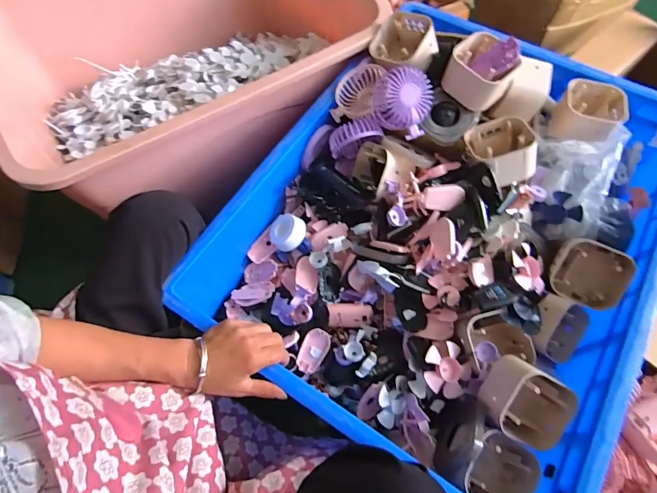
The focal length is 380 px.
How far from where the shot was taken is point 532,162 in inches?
21.56

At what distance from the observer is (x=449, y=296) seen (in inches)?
21.83

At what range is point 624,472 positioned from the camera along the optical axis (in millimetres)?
559

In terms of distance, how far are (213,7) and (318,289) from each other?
753mm

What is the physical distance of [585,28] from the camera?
42.31 inches

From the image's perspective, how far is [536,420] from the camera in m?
0.486

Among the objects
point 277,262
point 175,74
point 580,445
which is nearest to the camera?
point 580,445

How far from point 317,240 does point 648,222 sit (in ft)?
1.646

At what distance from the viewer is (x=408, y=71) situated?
1.827 feet

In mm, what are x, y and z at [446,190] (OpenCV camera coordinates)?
(175, -83, 566)

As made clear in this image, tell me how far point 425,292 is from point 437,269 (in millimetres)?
41

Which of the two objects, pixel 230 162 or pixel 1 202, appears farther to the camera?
pixel 1 202

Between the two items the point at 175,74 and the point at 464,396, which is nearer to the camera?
the point at 464,396

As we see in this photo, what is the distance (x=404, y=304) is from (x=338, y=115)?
323mm

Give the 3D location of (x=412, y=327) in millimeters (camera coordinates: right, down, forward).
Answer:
(125, 120, 568)

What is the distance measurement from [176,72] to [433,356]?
0.761m

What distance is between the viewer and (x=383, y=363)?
575 millimetres

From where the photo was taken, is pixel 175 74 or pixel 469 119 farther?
pixel 175 74

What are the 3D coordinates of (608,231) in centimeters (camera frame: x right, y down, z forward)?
(41.9, -2.3, 57.1)

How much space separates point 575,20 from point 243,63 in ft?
3.003

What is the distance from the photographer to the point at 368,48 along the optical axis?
64.3 cm

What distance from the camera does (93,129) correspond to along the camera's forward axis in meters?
0.765

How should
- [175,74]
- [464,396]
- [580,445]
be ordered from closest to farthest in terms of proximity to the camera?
1. [580,445]
2. [464,396]
3. [175,74]
